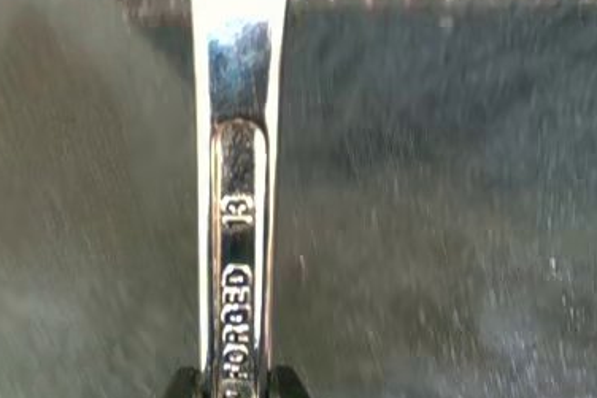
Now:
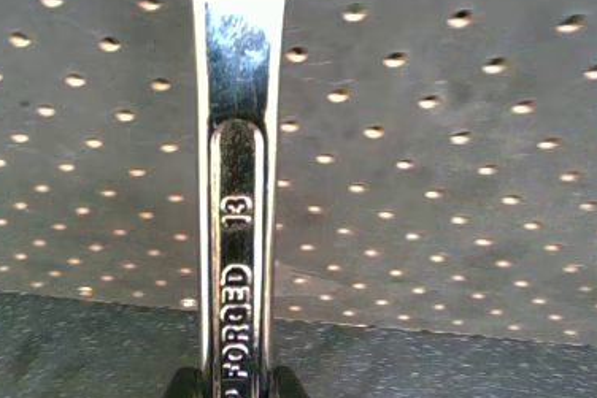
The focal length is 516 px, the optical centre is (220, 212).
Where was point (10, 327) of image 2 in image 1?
[317, 73]
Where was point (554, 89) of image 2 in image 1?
out of view
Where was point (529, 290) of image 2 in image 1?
out of view
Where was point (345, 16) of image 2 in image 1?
out of view
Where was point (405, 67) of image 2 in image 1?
out of view
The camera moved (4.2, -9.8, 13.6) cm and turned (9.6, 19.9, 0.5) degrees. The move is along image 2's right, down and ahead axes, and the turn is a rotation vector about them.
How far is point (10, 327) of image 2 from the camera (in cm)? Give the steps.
Same point in image 1: (317, 73)
Lens distortion: small
With the camera's turn undone = (317, 73) rotated by (-9.6, -19.9, -0.5) degrees = (135, 164)
Shift in y = 164 - 327 = -163 px
Pixels from centre = 164 - 212 = -48 px
Depth = (focal length * move down - pixels from centre * move ahead) / shift = (516 * (-9.8) - (-48) * 13.6) / (-163) = (-5056.8 - (-652.8)) / (-163) = -4404 / (-163) = 27.0 cm
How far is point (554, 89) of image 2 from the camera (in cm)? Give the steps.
Same point in image 1: out of view, so can't triangulate
Depth ≈ 13.8 cm
